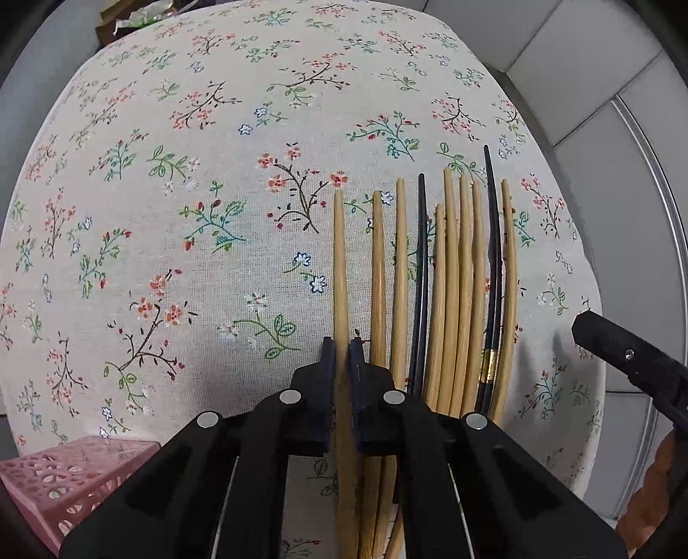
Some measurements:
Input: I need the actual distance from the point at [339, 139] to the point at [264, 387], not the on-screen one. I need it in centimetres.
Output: about 15.1 cm
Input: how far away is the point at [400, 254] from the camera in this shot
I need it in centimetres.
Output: about 14.1 cm
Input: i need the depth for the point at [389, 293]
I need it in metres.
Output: about 0.138 m
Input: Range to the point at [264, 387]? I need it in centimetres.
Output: about 11.8 cm
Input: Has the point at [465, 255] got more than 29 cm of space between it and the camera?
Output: no
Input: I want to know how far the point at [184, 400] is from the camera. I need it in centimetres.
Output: about 10.9 cm
